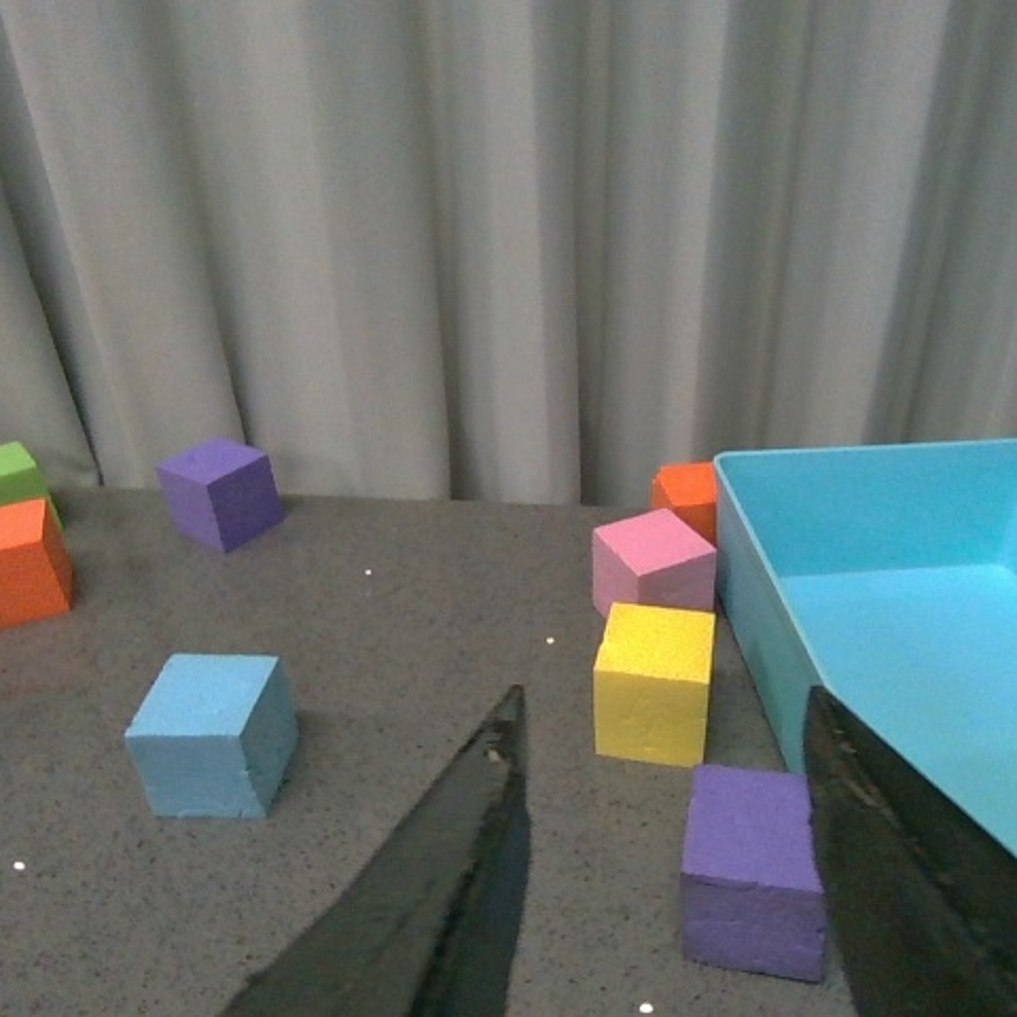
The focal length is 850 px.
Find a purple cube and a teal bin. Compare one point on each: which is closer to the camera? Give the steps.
Purple cube: pixel (755, 916), depth ~ 34.1 cm
Teal bin: pixel (1009, 619), depth ~ 56.7 cm
Comparison: 34.1 < 56.7
Closer to the camera: purple cube
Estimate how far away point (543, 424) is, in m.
0.694
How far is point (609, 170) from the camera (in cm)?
63.5
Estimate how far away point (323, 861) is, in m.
0.411
